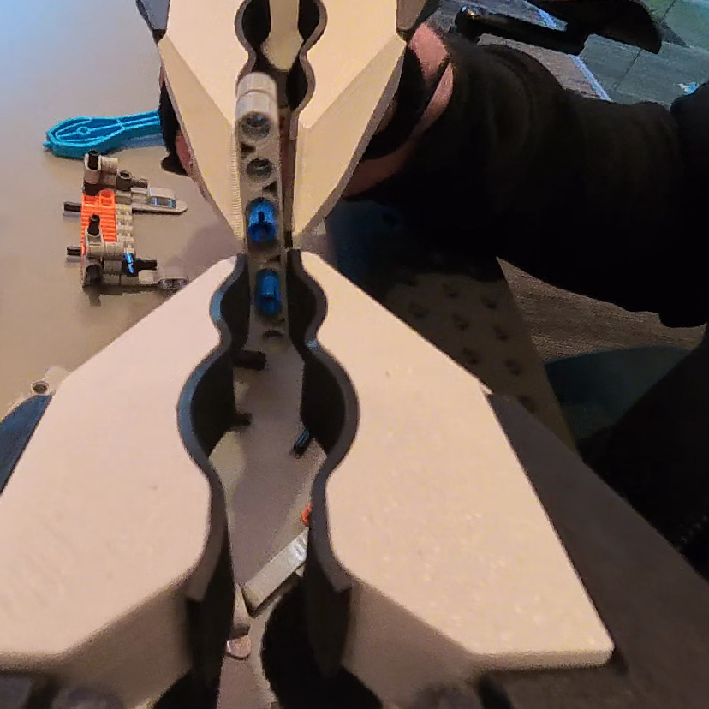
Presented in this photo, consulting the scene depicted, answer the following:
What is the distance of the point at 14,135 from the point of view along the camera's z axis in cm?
34.6

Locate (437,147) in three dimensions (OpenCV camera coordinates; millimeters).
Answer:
(35, -94, 315)

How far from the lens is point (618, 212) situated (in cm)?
36.2

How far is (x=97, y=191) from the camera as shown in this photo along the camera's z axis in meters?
0.328

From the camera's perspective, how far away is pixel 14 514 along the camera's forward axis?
0.073m

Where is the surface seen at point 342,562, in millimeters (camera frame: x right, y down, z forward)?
(-2, 21, 73)

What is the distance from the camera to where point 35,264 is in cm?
29.5

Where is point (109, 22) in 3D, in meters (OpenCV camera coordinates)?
(-0.175, -0.234, 0.459)

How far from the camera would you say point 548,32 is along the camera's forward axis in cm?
55.6

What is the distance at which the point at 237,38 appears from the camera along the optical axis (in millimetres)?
170

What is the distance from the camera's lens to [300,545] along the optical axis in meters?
0.244

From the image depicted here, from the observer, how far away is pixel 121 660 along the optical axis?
0.212ft
